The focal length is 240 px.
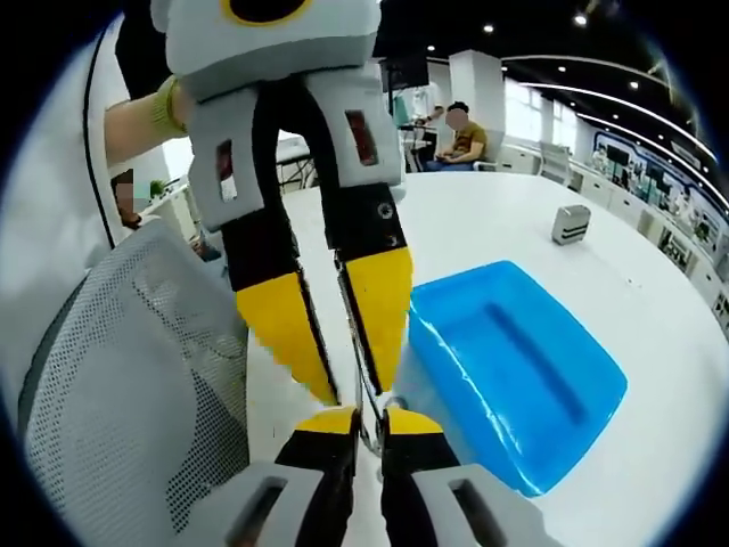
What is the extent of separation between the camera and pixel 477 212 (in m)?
0.427

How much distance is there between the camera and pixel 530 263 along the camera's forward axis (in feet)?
0.934

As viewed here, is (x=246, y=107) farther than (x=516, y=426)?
No

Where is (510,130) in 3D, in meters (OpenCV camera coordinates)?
(2.895, -3.238, 3.411)

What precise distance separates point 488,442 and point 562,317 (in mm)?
116

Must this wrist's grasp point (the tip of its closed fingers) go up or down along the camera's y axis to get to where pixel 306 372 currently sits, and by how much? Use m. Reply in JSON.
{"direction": "up", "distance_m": 0.037}

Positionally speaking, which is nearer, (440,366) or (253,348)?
(440,366)

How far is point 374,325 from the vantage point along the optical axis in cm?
6.8

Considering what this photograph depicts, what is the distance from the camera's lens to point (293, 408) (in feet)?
0.535

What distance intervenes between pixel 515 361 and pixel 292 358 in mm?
187

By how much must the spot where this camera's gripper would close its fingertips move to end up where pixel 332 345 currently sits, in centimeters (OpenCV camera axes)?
(-3.6, -1.3, 8.4)

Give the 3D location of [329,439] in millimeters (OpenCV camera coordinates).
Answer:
(-13, 51, 71)

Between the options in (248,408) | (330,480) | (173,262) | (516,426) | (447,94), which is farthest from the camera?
(447,94)

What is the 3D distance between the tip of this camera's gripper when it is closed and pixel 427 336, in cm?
5.7

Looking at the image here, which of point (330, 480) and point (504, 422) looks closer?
point (330, 480)

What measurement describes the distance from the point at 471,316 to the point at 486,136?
2137 mm

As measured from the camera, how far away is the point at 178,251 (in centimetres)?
19.0

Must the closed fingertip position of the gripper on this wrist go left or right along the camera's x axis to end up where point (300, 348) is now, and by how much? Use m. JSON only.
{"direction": "left", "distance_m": 0.023}

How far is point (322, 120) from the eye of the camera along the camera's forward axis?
6.4 cm

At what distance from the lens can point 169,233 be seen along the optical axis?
18.4 centimetres

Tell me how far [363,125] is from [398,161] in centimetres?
1.8

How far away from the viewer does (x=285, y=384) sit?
0.590 ft

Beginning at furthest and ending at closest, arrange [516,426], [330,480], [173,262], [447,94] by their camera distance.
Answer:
[447,94] > [173,262] > [516,426] > [330,480]

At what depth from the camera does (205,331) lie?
0.629 feet

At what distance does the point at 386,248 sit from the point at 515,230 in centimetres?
40.7

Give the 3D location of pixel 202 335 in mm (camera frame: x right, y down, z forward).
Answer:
(-155, 42, 185)

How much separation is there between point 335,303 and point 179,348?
16.4 centimetres
